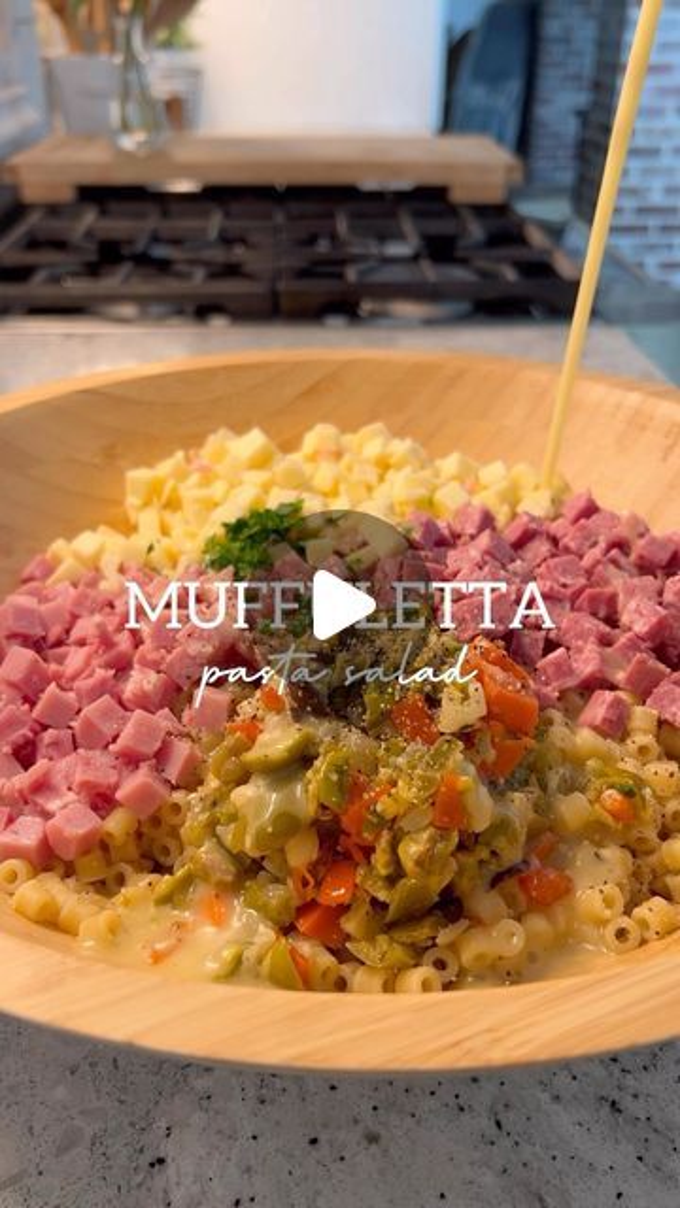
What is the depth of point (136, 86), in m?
1.03
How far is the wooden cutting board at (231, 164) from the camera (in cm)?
100.9
